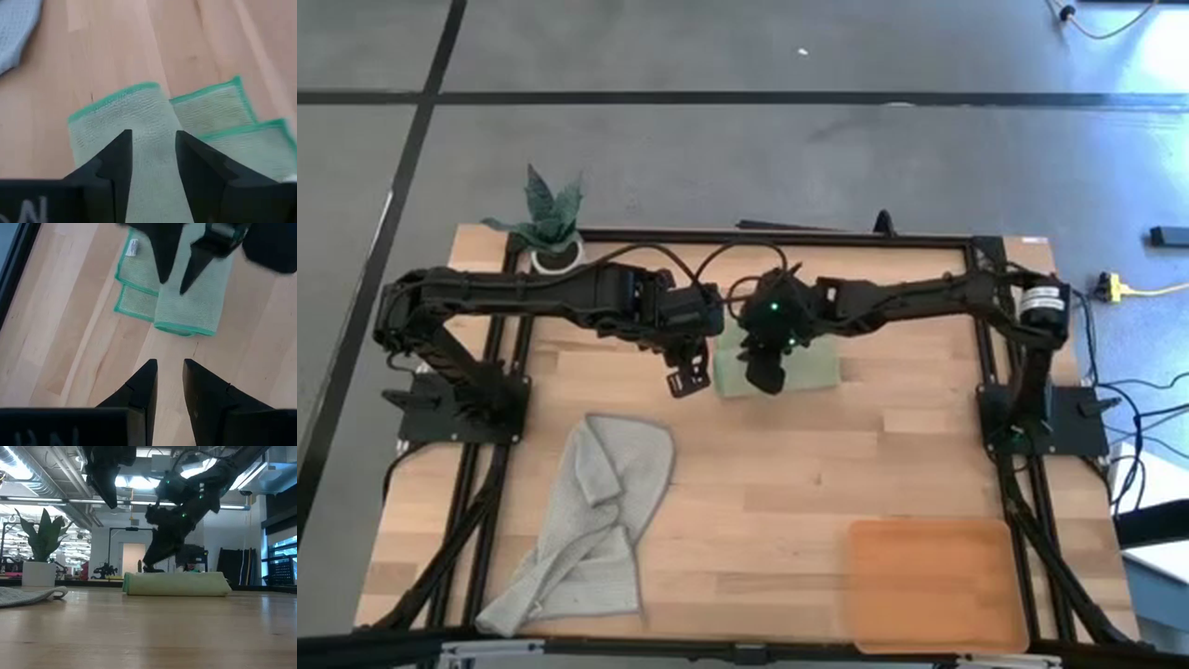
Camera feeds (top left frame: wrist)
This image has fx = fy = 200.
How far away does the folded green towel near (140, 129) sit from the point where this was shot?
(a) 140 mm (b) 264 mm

a

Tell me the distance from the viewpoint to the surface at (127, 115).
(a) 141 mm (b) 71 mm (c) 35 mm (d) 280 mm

a

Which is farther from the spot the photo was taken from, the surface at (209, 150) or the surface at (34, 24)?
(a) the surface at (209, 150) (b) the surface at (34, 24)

b

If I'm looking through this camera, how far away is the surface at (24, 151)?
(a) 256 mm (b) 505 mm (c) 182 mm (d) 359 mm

c

